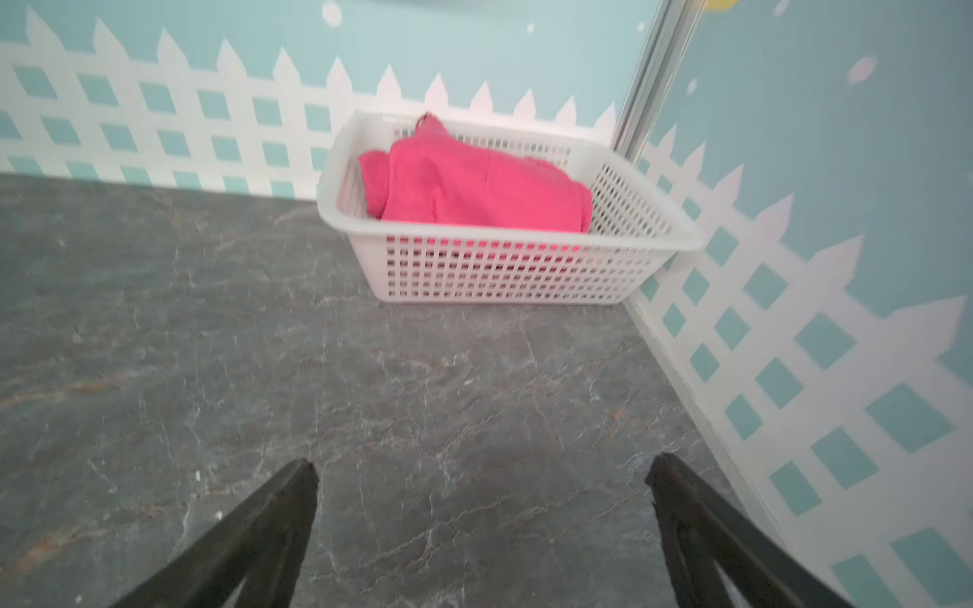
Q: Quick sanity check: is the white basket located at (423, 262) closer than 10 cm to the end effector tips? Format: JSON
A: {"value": false}
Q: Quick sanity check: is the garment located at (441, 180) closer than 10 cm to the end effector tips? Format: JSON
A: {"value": false}
